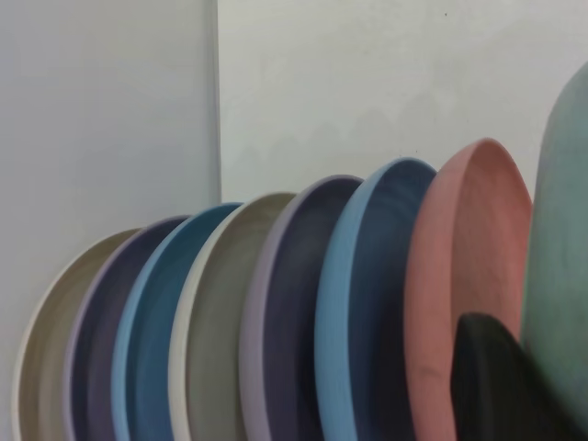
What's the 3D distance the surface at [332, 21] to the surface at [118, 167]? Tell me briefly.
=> ~8.3in
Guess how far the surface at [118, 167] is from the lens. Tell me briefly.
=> I'd say 16.7in.
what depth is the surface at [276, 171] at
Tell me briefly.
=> Roughly 18.8in from the viewpoint.
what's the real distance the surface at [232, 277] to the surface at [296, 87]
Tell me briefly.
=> 9.6in
